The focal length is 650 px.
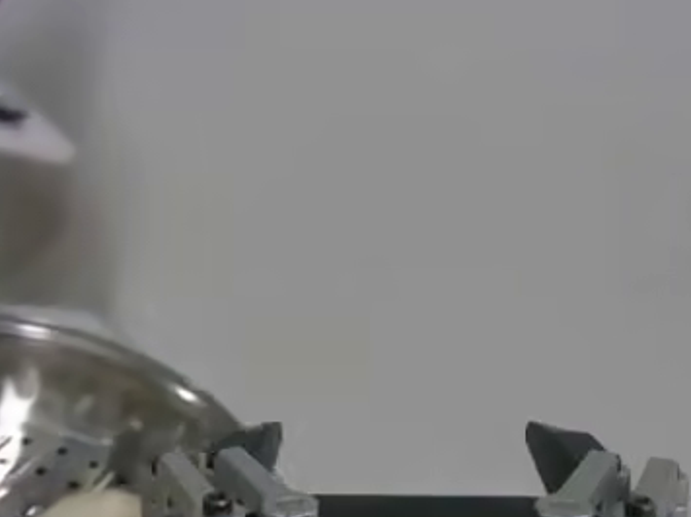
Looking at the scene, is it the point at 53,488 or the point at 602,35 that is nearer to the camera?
the point at 53,488

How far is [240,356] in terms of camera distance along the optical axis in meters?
0.73

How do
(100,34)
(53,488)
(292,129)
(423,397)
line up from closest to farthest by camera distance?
(53,488) < (423,397) < (292,129) < (100,34)

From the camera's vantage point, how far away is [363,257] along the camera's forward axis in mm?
599

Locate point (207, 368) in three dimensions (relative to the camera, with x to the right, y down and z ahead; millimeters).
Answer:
(-167, 134, 786)

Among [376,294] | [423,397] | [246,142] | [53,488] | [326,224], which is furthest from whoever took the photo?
[246,142]

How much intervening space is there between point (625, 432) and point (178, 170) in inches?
26.58

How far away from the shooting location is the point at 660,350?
1.271 ft

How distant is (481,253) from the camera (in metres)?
0.50

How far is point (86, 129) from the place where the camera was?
3.764ft

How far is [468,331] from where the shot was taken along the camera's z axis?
49.8 cm

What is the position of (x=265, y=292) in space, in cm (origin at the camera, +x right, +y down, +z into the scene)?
(-8.6, 3.8, 70.9)

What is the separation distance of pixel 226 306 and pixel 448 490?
0.37 metres

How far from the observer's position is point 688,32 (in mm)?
408

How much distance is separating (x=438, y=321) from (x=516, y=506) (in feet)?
1.19

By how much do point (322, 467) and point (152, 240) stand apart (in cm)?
45.5

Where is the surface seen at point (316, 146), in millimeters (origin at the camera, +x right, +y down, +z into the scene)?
(-29, -113, 667)

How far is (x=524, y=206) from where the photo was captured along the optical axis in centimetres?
47.4

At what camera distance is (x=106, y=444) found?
0.41m

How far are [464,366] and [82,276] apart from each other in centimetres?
79.5

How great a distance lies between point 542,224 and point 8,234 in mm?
1256

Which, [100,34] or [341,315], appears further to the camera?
[100,34]

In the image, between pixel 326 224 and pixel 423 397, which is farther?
pixel 326 224
